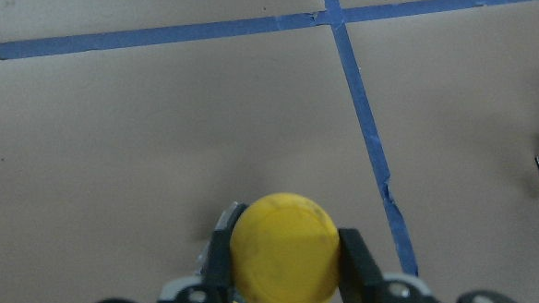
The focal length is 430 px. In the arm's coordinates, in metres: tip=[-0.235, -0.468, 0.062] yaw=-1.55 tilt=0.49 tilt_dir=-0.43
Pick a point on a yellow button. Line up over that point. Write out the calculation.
Yellow button: pixel (284, 241)
Where the gripper would land: (285, 260)
Error right in the picture ~ -0.006 m
Error up in the picture ~ 0.006 m
Picture right, in the arm's axes = (cos(yaw), sin(yaw)) = (cos(-1.55), sin(-1.55)) = (0.021, -1.000)
Picture up, in the arm's axes = (-sin(yaw), cos(yaw)) = (1.000, 0.021)
Move = error right * picture right + error up * picture up = -0.006 * (0.021, -1.000) + 0.006 * (1.000, 0.021) = (0.006, 0.006) m
Goal = tip + move = (-0.235, -0.468) + (0.006, 0.006) = (-0.229, -0.462) m
Length of the move = sqrt(0.006**2 + 0.006**2) = 0.008 m
Already lined up (within 0.02 m)? 0.008 < 0.02, so yes
